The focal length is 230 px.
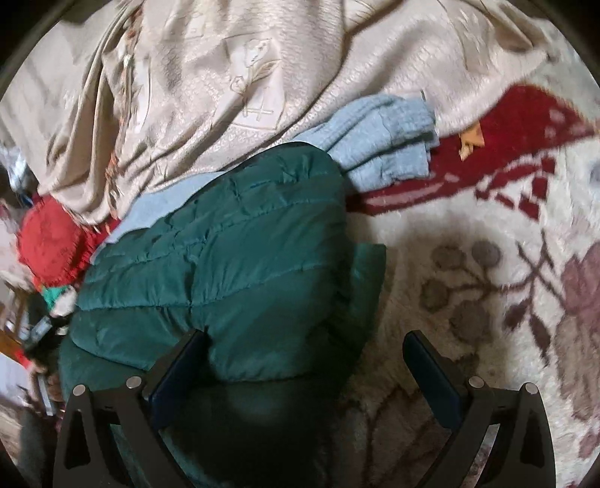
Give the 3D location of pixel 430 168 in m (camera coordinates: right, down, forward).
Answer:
(0.133, -0.101, 0.199)

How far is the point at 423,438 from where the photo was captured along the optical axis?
0.279 feet

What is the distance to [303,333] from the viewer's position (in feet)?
0.311

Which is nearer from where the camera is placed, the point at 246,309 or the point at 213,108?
the point at 246,309

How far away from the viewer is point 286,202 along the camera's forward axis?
0.143m

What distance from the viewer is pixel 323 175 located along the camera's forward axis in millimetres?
167

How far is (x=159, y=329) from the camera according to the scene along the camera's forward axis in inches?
4.46

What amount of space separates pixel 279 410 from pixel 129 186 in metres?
0.515

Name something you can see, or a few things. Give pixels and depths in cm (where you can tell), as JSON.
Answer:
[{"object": "jacket", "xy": [233, 270], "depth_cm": 12.3}, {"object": "crumpled beige patterned cloth", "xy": [225, 75], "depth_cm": 25.4}, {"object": "red frilled cushion", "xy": [49, 244]}]

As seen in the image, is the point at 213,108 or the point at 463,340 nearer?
the point at 463,340

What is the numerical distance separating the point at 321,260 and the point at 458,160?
220mm

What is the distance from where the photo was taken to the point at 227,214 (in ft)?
0.509

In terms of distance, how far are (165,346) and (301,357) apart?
0.077 metres

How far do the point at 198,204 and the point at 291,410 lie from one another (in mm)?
179

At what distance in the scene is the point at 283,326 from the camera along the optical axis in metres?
0.098

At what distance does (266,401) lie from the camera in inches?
3.17

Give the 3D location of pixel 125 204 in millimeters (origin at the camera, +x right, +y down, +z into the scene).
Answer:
(-391, -136, 387)

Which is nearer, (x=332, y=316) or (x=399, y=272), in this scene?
(x=332, y=316)
